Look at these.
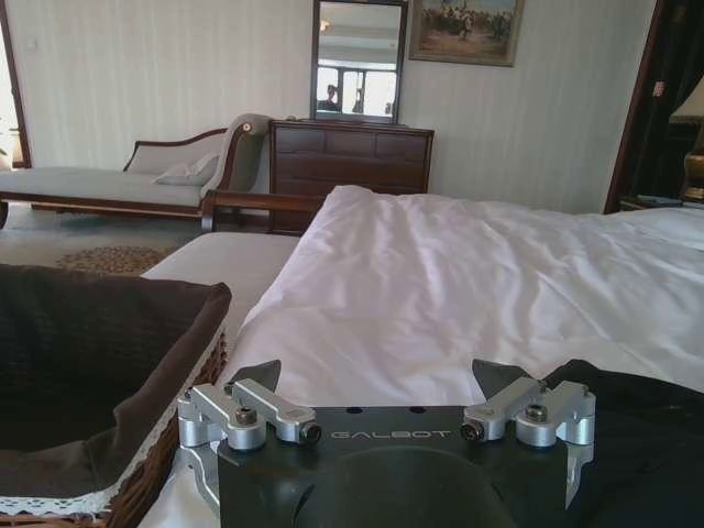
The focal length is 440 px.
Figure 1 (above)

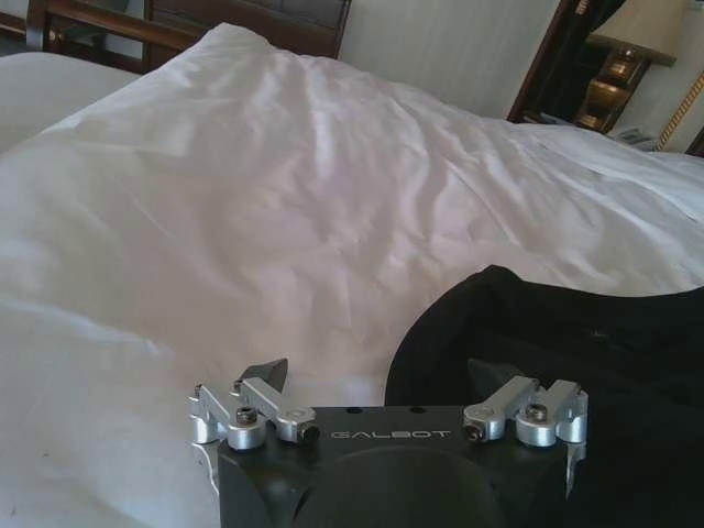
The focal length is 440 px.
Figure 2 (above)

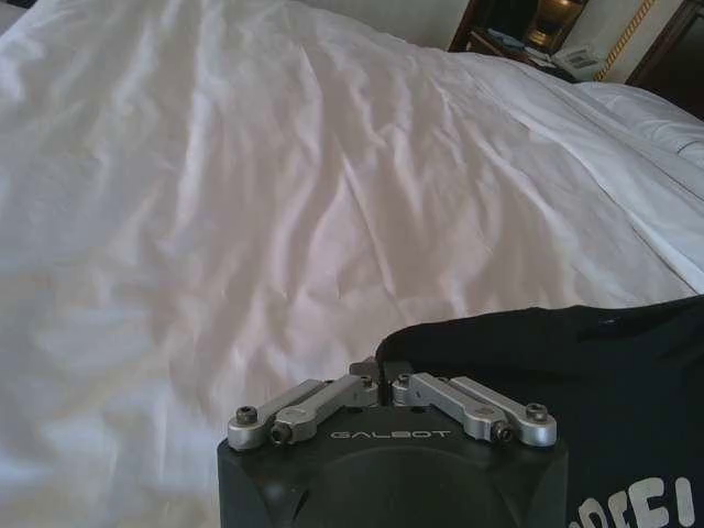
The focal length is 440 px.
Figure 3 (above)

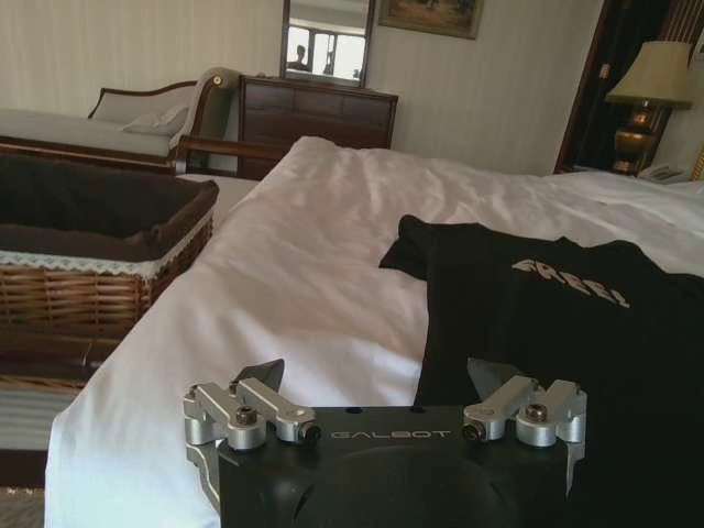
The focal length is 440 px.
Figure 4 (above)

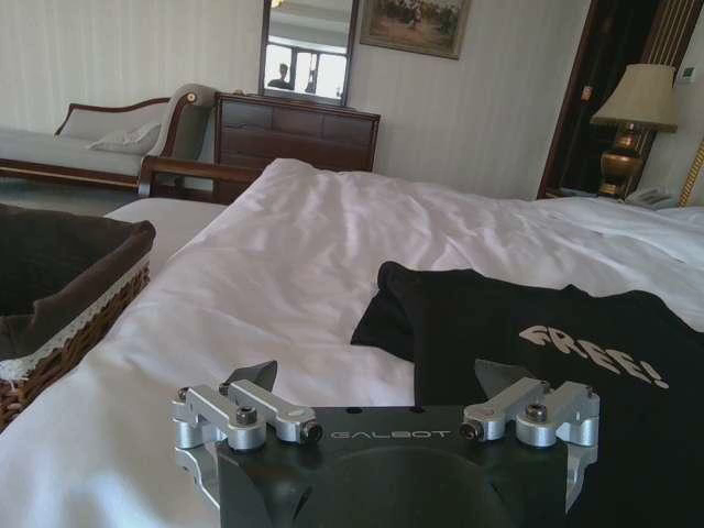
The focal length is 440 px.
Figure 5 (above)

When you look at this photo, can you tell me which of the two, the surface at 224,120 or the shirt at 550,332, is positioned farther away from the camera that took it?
The surface at 224,120.
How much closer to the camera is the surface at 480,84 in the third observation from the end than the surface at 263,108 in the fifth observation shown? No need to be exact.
65 inches.
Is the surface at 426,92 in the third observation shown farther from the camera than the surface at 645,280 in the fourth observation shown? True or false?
True.
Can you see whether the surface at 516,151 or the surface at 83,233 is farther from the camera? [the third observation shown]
The surface at 516,151.
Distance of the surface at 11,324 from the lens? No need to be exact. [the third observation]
Approx. 12 inches.
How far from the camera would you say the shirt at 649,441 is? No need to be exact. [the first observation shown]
Approx. 14 inches.
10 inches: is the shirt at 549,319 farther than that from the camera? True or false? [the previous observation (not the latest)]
True.
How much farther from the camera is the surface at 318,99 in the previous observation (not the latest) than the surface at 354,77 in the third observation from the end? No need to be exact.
84 inches.
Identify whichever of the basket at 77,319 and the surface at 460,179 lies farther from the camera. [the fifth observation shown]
The surface at 460,179.
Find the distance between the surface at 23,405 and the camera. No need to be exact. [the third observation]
Approx. 10 inches.
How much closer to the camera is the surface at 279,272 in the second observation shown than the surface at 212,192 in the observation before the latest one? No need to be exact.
15 inches.
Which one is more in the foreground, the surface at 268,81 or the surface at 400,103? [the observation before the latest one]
The surface at 268,81.
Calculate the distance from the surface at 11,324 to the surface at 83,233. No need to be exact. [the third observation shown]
Approx. 4 inches.
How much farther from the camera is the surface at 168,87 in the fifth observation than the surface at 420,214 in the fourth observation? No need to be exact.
92 inches.
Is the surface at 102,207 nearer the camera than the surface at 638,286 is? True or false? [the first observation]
False.
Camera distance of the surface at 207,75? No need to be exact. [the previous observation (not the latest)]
Approx. 109 inches.
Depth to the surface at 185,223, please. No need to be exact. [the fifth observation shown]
Approx. 53 inches.
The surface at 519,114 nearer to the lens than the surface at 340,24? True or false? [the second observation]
False.
